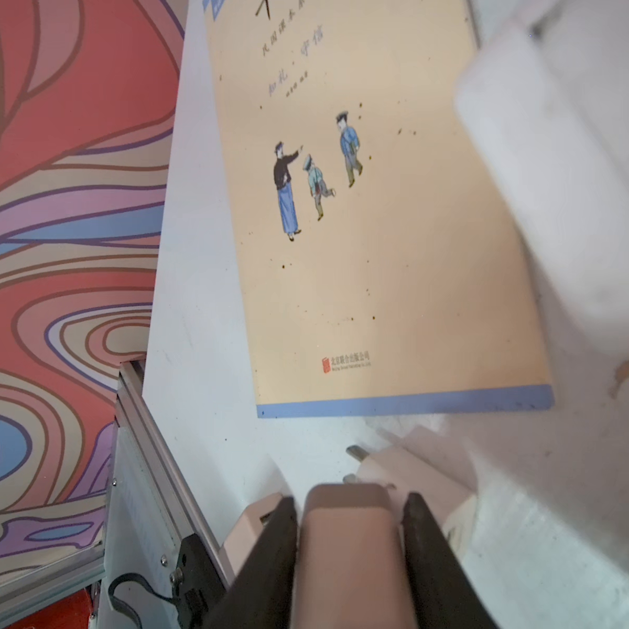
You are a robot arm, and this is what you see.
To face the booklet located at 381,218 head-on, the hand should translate 1.1 cm right and 5.6 cm up.
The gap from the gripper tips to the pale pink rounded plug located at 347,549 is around 2.0 cm.
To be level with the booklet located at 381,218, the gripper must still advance 8.5 cm.
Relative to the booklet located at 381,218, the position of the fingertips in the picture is lower.
